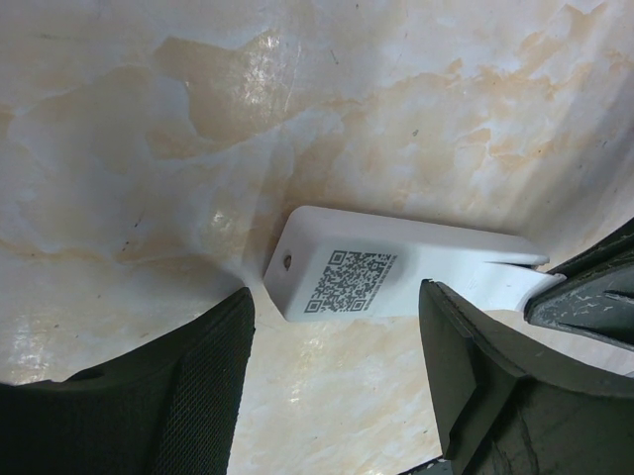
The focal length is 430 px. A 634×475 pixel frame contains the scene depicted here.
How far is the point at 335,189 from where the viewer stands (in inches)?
5.85

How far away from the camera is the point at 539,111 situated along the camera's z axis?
0.18m

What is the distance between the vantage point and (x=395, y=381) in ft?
0.79

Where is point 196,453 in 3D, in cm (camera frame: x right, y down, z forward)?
(-2.5, 4.5, 8.9)

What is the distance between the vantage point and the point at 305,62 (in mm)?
120

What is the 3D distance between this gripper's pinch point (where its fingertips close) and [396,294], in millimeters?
25

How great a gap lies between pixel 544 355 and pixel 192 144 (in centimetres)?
10.1

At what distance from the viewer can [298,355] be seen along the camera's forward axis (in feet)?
0.61

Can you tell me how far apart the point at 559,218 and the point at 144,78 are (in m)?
0.23

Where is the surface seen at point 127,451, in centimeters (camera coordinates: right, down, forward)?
(-2.6, 2.9, 5.9)

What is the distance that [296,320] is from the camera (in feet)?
0.47

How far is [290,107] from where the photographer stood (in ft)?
0.41

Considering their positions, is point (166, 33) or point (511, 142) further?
point (511, 142)

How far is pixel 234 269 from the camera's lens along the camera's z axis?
144mm

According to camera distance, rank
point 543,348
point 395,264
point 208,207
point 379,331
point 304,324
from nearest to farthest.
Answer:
1. point 543,348
2. point 208,207
3. point 395,264
4. point 304,324
5. point 379,331

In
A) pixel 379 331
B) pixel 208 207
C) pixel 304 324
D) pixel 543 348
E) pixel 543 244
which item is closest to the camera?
pixel 543 348

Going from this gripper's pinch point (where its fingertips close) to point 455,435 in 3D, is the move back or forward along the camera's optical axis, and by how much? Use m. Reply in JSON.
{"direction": "back", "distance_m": 0.044}

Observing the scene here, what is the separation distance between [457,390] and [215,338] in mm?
61

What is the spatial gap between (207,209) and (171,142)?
0.02 m

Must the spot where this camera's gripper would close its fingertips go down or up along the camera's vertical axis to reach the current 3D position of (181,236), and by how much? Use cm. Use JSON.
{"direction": "up", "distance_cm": 2.0}

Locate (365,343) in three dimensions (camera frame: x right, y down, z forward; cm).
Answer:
(2.4, 5.2, 20.6)

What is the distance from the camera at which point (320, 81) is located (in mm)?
125

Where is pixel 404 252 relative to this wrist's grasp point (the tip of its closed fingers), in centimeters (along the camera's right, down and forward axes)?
(2.3, -1.4, 0.1)

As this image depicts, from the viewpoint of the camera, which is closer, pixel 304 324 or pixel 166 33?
pixel 166 33

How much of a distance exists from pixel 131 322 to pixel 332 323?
0.08 metres

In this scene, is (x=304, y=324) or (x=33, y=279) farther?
(x=304, y=324)

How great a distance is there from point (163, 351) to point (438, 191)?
0.416 ft
